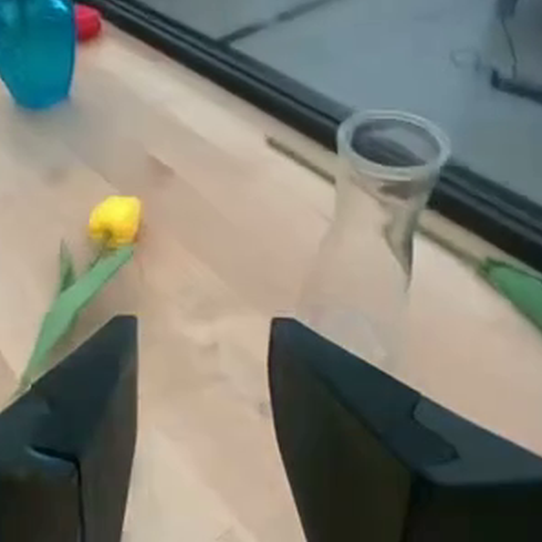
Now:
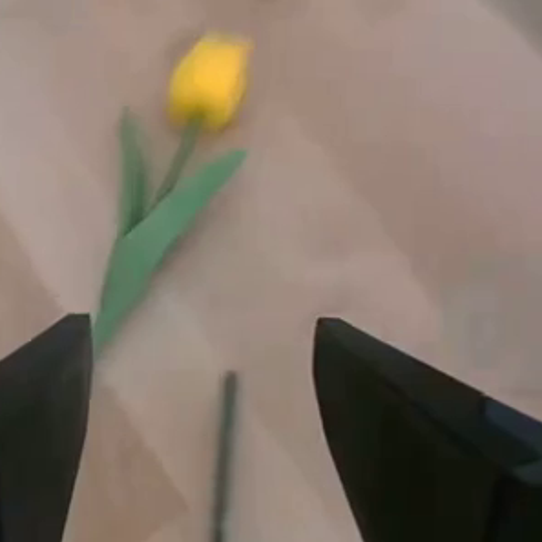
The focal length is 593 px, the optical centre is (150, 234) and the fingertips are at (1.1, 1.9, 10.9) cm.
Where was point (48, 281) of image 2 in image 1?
out of view
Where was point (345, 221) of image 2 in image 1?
[213, 292]
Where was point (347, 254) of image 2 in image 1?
[215, 311]
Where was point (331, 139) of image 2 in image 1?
[201, 247]
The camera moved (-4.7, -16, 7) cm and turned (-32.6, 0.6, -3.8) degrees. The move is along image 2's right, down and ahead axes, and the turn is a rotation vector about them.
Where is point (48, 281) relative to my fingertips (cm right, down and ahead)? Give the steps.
Same point in image 1: out of view, so can't triangulate
Estimated depth ≈ 26.2 cm
Right of the camera = (x − centre x) × depth ÷ focal length = (48 − 150) × 26.2 ÷ 593 = -4.5 cm
Down from the camera = (y − centre y) × depth ÷ focal length = (281 − 234) × 26.2 ÷ 593 = 2.1 cm
Offset = (right, down, depth) − fingertips = (-4.5, 2.1, 26.2) − (1.1, 1.9, 10.9) = (-5.6, 0.2, 15.3) cm
If I closed now, would that point be between the fingertips? no
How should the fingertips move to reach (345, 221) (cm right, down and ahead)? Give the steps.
Same point in image 1: (213, 292)
Lens distortion: small
Without the rotation = (213, 292) rotated by (32.6, -0.6, 3.8) degrees = (221, -63)
Disparity in y = -63 − 221 = -284 px
Pixels from centre = -63 − 234 = -297 px
Depth = (focal length × move down − pixels from centre × move ahead) ÷ disparity = (593 × (-16) − (-297) × 7) ÷ (-284) = (-9488 − (-2079)) ÷ (-284) = -7409 ÷ (-284) = 26.1 cm
Right of the camera = (x − centre x) × depth ÷ focal length = (345 − 150) × 26.1 ÷ 593 = 8.6 cm
Down from the camera = (y − centre y) × depth ÷ focal length = (221 − 234) × 26.1 ÷ 593 = -0.6 cm
Offset = (right, down, depth) − fingertips = (8.6, -0.6, 26.1) − (1.1, 1.9, 10.9) = (7.5, -2.5, 15.2) cm
If I closed now, would that point be between the fingertips? no
